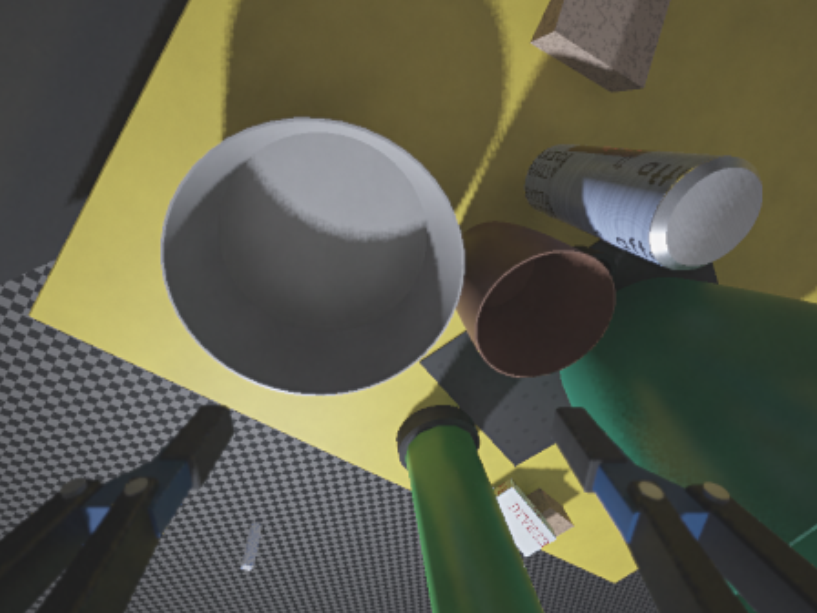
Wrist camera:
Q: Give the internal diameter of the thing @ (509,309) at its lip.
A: Approximately 89 mm.
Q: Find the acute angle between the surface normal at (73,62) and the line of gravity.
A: Approximately 90 degrees.
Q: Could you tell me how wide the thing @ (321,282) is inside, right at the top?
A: Approximately 174 mm.
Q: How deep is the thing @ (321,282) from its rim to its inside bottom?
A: Approximately 75 mm.
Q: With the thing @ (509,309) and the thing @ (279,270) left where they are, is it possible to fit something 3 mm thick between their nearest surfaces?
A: Yes.
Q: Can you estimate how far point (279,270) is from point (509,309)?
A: Approximately 199 mm.
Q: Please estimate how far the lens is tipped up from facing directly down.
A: Approximately 29 degrees.
